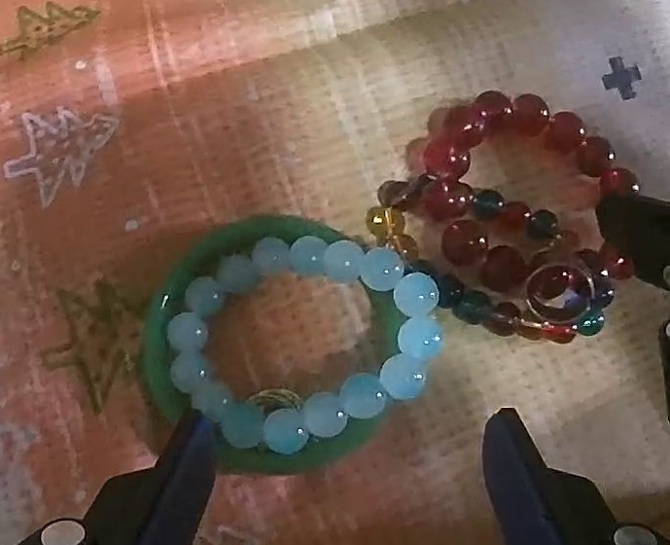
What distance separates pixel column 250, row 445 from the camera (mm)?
Maybe 148 millimeters.
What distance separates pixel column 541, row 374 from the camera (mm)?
Maybe 164 millimeters.
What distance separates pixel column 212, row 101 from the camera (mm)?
Maybe 186 millimeters.
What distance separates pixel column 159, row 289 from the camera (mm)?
Maybe 166 millimeters.
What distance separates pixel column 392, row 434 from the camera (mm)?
Maybe 158 millimeters.
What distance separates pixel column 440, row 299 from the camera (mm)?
Maybe 169 millimeters.
